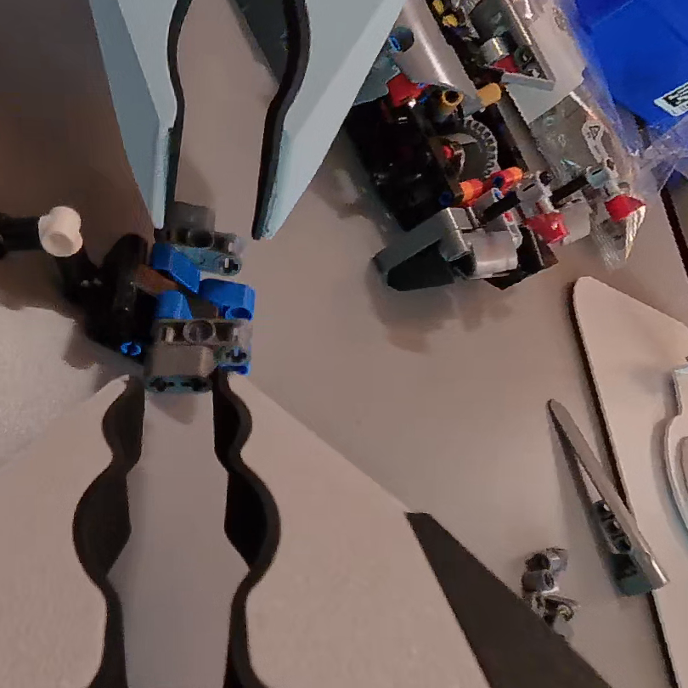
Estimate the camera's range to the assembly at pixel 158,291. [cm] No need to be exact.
16 centimetres
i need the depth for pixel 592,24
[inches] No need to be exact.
19 inches
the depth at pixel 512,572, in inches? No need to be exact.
10 inches
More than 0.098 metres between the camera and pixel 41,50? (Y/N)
Y
